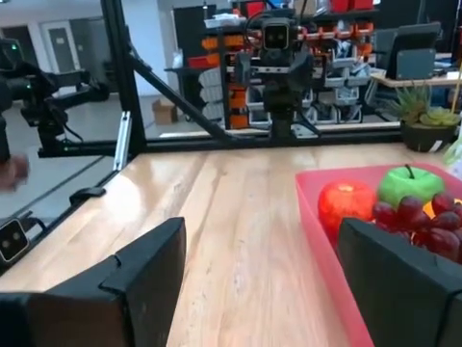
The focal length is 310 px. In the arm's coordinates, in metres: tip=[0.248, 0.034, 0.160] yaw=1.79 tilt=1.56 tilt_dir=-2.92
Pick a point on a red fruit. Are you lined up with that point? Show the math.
Red fruit: at (349, 206)
Spot straight below the gripper: below the picture
Error right in the picture ≈ 0.112 m
Error up in the picture ≈ 0.219 m
Picture right, in the arm's axes = (cos(yaw), sin(yaw)) = (cos(1.79), sin(1.79)) = (-0.217, 0.976)
Picture up, in the arm's axes = (-sin(yaw), cos(yaw)) = (-0.976, -0.217)
Move = error right × picture right + error up × picture up = 0.112 × (-0.217, 0.976) + 0.219 × (-0.976, -0.217) = (-0.238, 0.062) m
Goal = tip + move = (0.248, 0.034) + (-0.238, 0.062) = (0.010, 0.096) m
Length of the move = √((-0.238)² + 0.062²) = 0.246 m
Lined up (within 0.02 m)? 0.246 ≥ 0.02, so no
